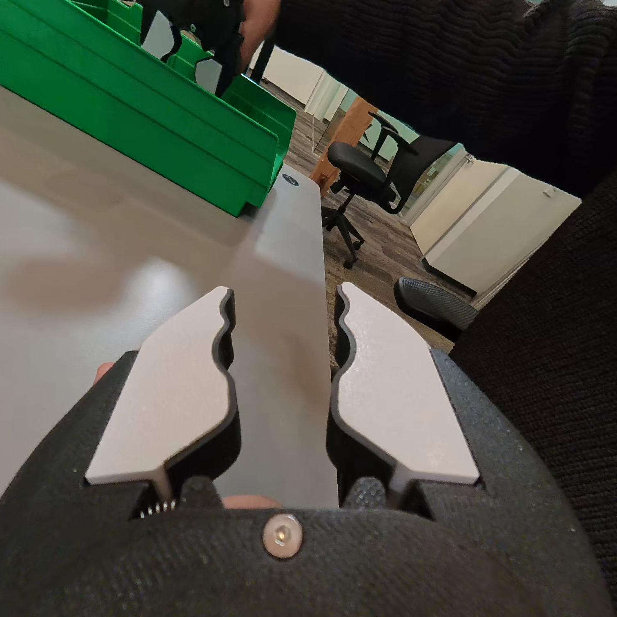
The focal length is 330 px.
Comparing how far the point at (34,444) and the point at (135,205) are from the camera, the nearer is the point at (34,444).
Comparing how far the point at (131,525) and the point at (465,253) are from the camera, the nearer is the point at (131,525).
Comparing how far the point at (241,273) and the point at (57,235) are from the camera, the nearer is the point at (57,235).
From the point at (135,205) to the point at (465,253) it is 321.7 centimetres.
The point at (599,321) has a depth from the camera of 22.1 centimetres.
